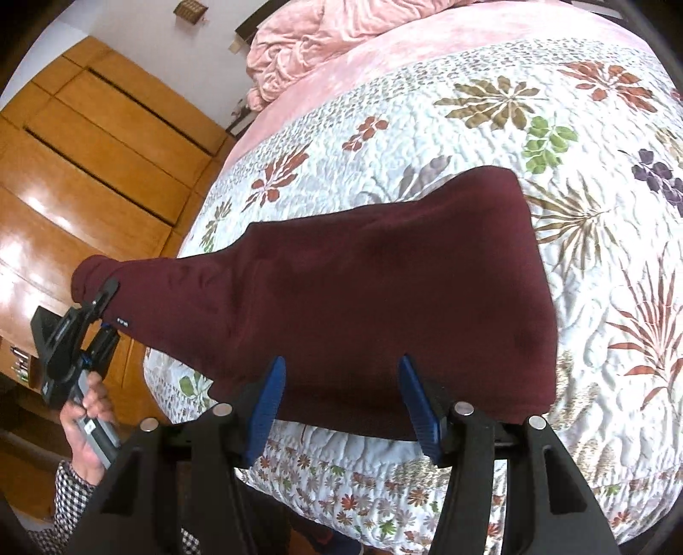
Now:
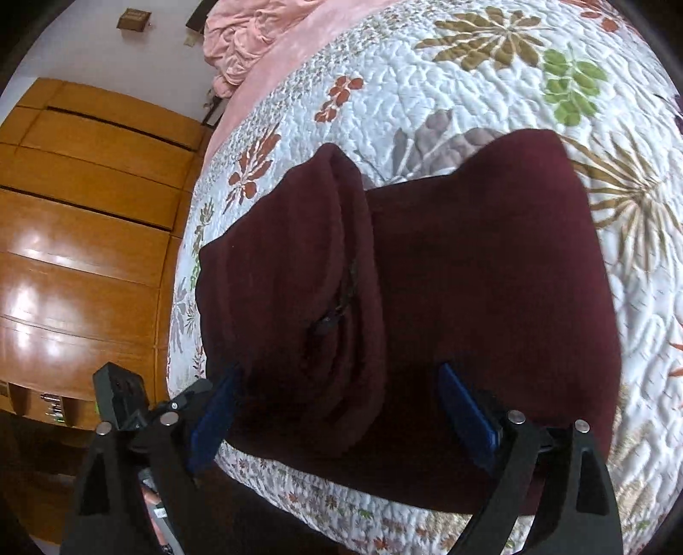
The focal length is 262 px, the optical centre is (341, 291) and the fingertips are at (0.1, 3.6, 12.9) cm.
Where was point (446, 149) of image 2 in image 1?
[440, 183]
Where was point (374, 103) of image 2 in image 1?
[393, 143]
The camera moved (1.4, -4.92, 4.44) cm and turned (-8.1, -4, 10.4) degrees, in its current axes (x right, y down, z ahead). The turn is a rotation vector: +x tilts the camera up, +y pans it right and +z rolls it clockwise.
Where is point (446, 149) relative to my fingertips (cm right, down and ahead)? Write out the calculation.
Same point in image 1: (440, 183)
Lens distortion: too large to triangulate
Depth ≈ 14.8 cm
Right of the camera ≈ 7.1 cm
Down from the camera ≈ -9.6 cm
Offset = (right, down, depth) − fingertips = (7.1, -9.6, 14.8) − (0.1, 3.6, 12.9) = (7.0, -13.2, 1.9) cm
If I closed now, would that point be between the fingertips? no
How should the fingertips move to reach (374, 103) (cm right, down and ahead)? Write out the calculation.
Same point in image 1: (393, 143)
Lens distortion: too large to triangulate
Depth ≈ 20.3 cm
Right of the camera ≈ 3.2 cm
Down from the camera ≈ -18.0 cm
Offset = (right, down, depth) − fingertips = (3.2, -18.0, 20.3) − (0.1, 3.6, 12.9) = (3.1, -21.6, 7.4) cm
If I closed now, would that point be between the fingertips? no
